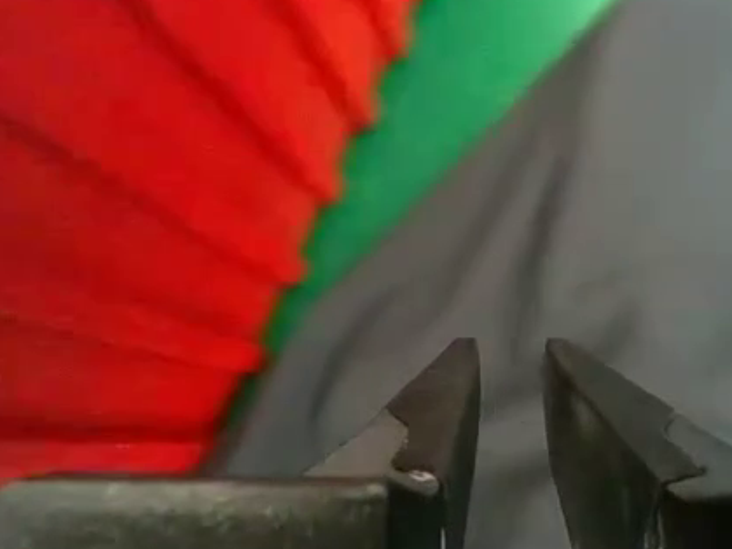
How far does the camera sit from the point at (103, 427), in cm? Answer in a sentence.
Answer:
The point at (103, 427) appears at a camera distance of 14.2cm.
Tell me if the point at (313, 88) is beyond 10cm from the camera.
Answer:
Yes
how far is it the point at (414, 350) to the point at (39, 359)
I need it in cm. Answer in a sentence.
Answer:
The point at (414, 350) and the point at (39, 359) are 9.8cm apart.
